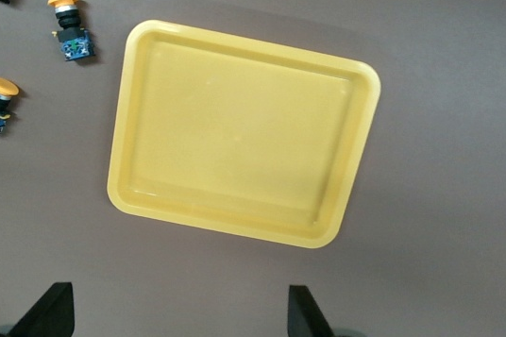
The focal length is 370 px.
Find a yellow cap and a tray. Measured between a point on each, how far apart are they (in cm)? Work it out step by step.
Yellow cap: at (2, 86), depth ≈ 48.2 cm
Tray: at (241, 133), depth ≈ 51.7 cm
Gap in the image plane ≈ 32.6 cm
Depth gap = 51.7 - 48.2 = 3.5 cm
Total distance = sqrt(gap in the image plane^2 + depth gap^2) = sqrt(32.6^2 + 3.5^2) = 32.8 cm
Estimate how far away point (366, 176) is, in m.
0.526
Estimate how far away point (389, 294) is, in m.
0.571
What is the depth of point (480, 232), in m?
0.541
